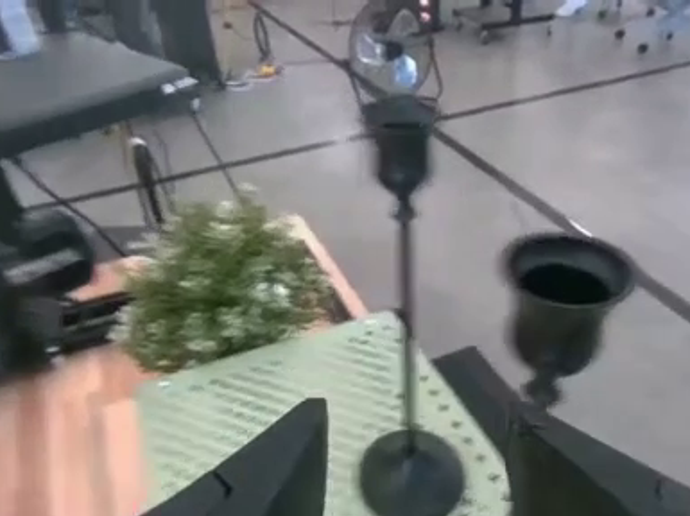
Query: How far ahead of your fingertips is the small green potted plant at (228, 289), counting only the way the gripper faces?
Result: 35.2 cm
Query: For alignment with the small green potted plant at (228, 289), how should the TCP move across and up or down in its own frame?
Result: Left by 11.8 cm / down by 8.2 cm
